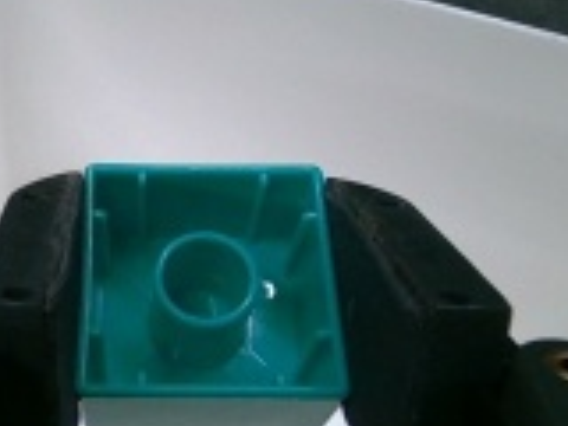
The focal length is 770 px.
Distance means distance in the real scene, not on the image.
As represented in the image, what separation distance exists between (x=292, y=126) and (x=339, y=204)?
18.4cm

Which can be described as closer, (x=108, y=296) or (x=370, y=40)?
(x=108, y=296)

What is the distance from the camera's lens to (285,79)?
0.883ft

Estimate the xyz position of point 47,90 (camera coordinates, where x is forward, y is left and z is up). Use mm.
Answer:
(317, 100, 52)

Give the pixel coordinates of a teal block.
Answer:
(207, 299)

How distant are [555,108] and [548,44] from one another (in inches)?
0.75

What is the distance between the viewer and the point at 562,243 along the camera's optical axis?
0.836 feet

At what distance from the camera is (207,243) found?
9.9cm

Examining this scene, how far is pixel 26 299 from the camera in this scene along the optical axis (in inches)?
2.82

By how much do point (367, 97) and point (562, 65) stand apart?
0.059 meters

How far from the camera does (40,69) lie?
30.9cm

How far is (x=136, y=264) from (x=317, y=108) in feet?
0.556

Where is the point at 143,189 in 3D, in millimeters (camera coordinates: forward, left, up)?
(106, 20, 3)

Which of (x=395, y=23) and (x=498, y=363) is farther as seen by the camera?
(x=395, y=23)

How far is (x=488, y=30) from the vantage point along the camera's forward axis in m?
0.225

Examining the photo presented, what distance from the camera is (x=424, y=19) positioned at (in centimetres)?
23.2

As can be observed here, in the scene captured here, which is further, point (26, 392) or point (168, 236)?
point (168, 236)

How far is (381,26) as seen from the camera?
23.9cm
